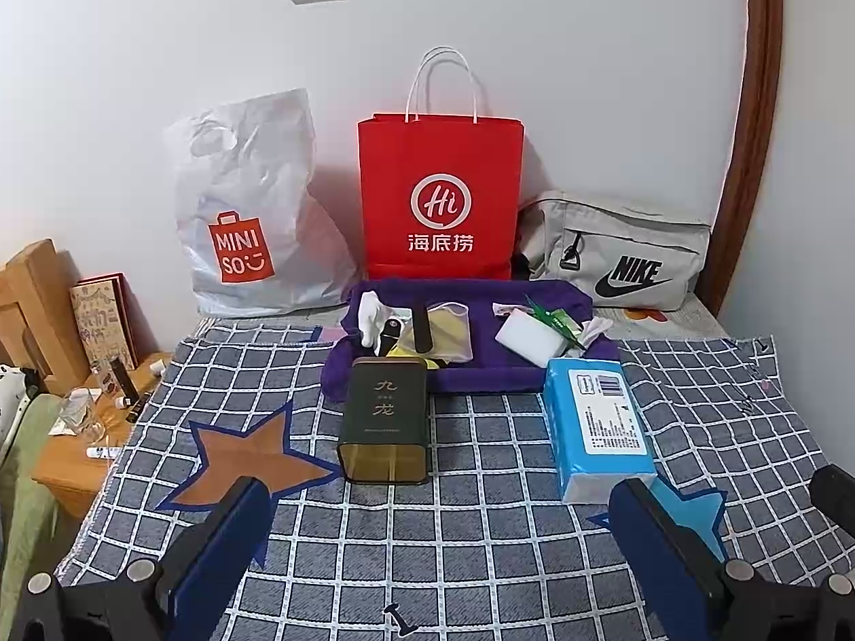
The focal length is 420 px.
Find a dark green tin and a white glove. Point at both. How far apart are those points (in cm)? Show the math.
Dark green tin: at (386, 418), depth ~ 37.0 cm
White glove: at (372, 309), depth ~ 53.1 cm
Offset in the image plane ~ 12.5 cm
Depth offset = 53.1 - 37.0 = 16.1 cm
Total distance = sqrt(offset in the image plane**2 + depth offset**2) = sqrt(12.5**2 + 16.1**2) = 20.4 cm
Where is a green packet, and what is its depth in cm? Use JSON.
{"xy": [555, 320], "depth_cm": 55.5}
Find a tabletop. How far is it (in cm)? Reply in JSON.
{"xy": [447, 571], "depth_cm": 32.0}
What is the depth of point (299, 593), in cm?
29.3
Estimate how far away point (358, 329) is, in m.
0.51
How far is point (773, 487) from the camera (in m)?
0.37
